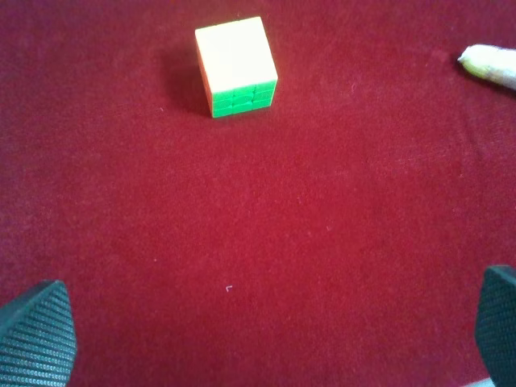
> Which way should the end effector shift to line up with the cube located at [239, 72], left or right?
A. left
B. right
A
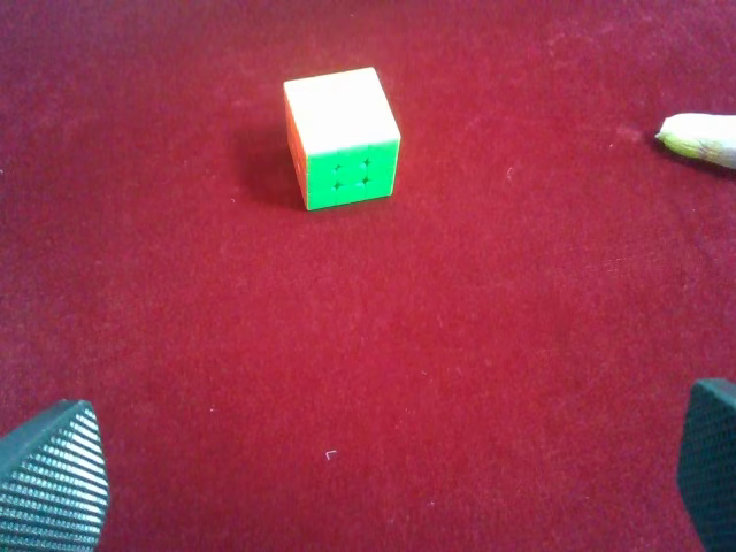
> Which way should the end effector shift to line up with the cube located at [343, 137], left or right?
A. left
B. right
A
